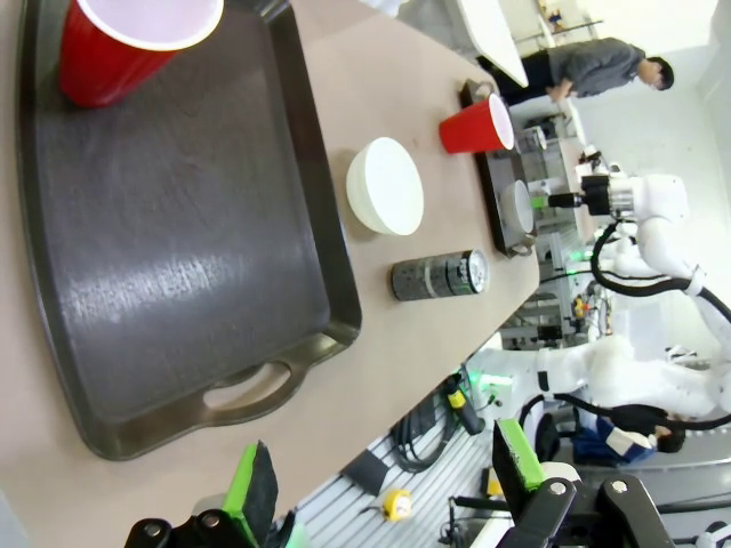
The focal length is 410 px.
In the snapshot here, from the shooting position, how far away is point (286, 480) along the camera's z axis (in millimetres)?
345

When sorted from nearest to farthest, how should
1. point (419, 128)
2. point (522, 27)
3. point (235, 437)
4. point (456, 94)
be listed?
point (235, 437) < point (419, 128) < point (456, 94) < point (522, 27)

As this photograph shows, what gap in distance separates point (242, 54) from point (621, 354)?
2.981 feet

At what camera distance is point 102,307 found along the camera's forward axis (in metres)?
0.236

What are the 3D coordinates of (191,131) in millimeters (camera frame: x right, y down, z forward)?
(-142, -121, 303)

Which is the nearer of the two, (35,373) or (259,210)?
(35,373)

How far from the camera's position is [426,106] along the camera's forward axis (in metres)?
0.658

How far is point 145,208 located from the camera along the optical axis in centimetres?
26.8

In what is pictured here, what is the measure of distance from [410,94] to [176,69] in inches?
16.39

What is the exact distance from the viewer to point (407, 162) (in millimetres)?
479

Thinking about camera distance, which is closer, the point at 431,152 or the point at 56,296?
the point at 56,296

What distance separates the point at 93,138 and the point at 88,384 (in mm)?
168

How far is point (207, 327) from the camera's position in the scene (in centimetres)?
30.3

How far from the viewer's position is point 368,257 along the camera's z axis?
479mm

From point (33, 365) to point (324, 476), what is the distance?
0.954 feet

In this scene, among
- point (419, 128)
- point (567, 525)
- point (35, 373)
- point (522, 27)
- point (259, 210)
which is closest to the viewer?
point (567, 525)

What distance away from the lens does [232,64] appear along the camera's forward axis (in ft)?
1.114

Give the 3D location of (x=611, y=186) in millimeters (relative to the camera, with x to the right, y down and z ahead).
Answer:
(507, -193, 735)

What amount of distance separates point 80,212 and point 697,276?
89.4 centimetres

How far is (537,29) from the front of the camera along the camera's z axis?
3.345 m

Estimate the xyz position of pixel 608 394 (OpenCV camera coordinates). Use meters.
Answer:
(0.522, 0.245, 0.762)

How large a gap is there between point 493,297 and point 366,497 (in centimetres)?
45.0

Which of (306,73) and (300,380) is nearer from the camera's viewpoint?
(300,380)
